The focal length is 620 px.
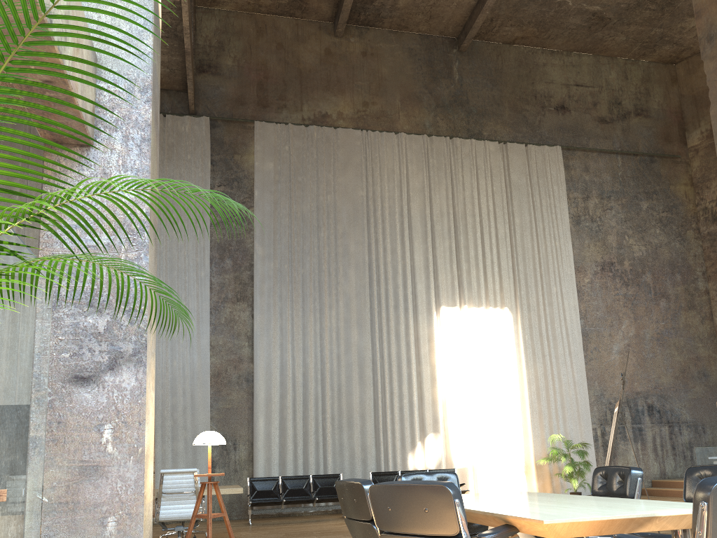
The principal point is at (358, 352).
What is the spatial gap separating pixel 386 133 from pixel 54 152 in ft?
47.7

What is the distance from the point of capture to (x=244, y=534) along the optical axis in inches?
371

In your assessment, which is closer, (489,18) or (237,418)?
(237,418)

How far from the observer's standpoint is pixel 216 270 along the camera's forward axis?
1319cm

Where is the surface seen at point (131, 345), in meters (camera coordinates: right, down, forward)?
(-1.56, -0.05, 4.24)

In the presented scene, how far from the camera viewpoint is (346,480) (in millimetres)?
4271

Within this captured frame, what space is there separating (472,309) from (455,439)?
119 inches

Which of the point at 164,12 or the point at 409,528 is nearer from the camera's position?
the point at 409,528

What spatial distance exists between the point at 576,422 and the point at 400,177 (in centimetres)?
700

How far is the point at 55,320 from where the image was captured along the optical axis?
4.16 metres

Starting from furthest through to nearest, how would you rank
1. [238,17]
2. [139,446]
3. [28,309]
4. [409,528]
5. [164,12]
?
[28,309], [238,17], [164,12], [139,446], [409,528]

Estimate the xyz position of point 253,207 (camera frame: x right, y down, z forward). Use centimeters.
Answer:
(-232, -322, 1364)

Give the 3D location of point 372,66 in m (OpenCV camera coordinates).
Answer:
(0.33, -6.96, 14.98)

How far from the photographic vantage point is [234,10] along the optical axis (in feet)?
47.3

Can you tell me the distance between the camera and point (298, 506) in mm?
12470

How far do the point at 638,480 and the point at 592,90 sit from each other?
14773mm

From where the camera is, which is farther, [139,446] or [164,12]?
[164,12]

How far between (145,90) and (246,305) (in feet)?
28.5

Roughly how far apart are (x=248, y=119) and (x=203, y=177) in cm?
186

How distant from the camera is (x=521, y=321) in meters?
14.4

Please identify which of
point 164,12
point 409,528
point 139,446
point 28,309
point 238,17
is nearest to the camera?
point 409,528

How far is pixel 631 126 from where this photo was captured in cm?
1640

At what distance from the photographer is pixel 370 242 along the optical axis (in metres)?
13.9
